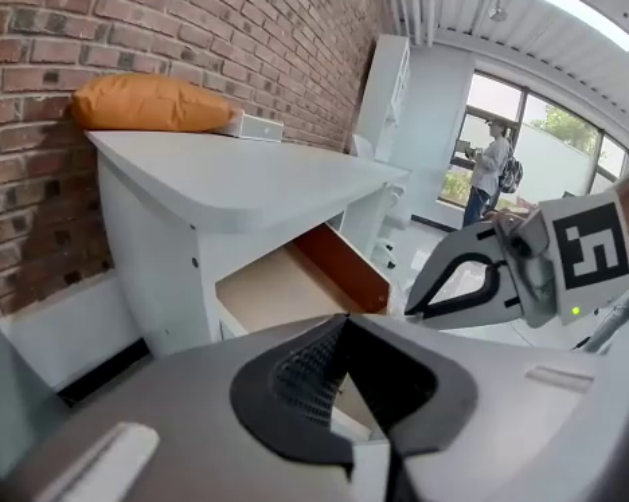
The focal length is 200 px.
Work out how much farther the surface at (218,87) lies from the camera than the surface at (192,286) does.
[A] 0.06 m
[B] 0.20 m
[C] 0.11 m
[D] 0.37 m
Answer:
D
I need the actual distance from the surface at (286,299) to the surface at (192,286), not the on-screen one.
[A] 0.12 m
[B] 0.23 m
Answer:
B
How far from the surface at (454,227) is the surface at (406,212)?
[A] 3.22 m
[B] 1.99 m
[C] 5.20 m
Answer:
B
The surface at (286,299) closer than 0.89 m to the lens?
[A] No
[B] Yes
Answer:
B
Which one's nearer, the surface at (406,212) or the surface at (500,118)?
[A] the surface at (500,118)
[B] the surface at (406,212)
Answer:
B
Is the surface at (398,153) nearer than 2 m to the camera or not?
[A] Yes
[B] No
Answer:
B
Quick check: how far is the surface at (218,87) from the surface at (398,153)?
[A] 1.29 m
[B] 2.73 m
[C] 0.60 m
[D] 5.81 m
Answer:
B
